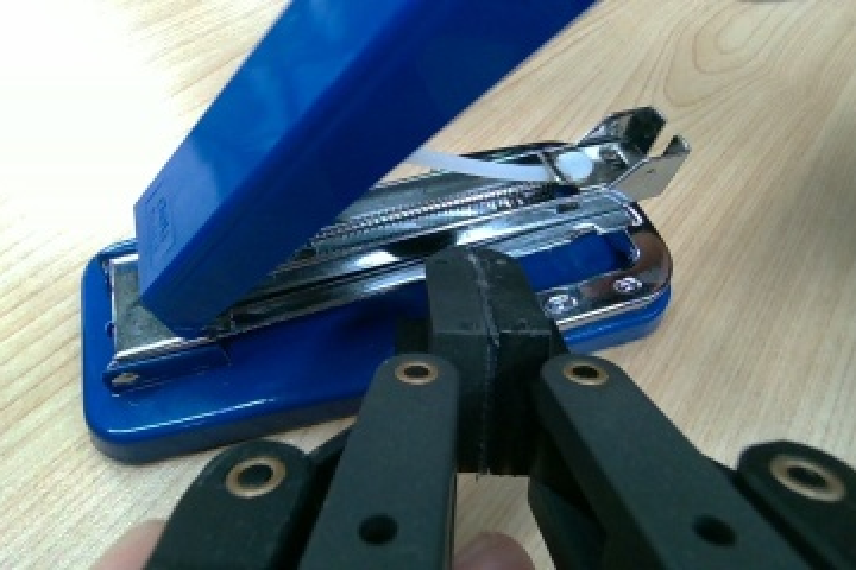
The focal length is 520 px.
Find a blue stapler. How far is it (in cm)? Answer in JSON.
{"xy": [246, 305], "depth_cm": 9.9}
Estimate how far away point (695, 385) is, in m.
0.124
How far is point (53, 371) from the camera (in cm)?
10.9
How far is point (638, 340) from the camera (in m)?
0.129
